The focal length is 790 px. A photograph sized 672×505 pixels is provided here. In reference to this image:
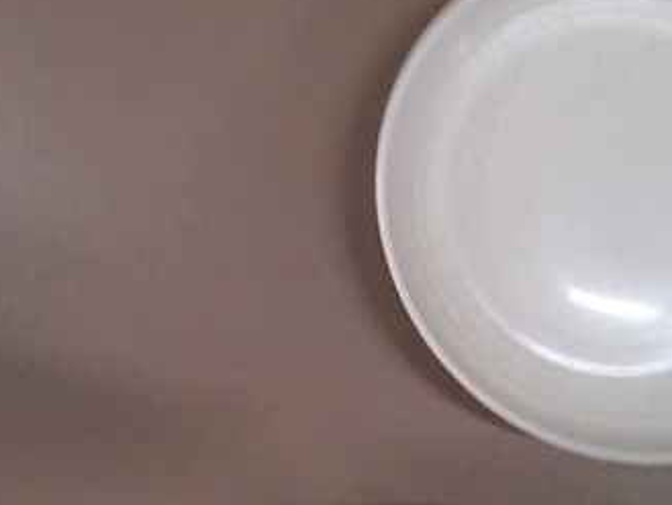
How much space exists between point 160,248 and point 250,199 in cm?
4.1

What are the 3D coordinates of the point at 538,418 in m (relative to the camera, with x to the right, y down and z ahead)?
(0.073, 0.060, 0.292)

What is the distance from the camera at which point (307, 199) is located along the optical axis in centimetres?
31.9

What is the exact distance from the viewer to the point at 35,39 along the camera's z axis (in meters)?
0.321

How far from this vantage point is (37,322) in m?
0.311

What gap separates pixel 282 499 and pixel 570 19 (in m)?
0.221

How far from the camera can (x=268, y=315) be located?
314 millimetres

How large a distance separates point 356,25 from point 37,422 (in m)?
0.205

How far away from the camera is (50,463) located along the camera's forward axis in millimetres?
306

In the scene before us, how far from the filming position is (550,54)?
0.321 meters

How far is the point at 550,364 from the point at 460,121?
100mm

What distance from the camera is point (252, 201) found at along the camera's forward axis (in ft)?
1.044

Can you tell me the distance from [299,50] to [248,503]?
18.3 centimetres

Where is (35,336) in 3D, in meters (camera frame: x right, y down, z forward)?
(-0.121, 0.034, 0.311)

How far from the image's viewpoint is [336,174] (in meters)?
0.320

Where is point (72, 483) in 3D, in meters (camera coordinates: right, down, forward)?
(-0.104, 0.091, 0.306)

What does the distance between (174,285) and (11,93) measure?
10.5cm

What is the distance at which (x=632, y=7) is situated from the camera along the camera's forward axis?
323 millimetres
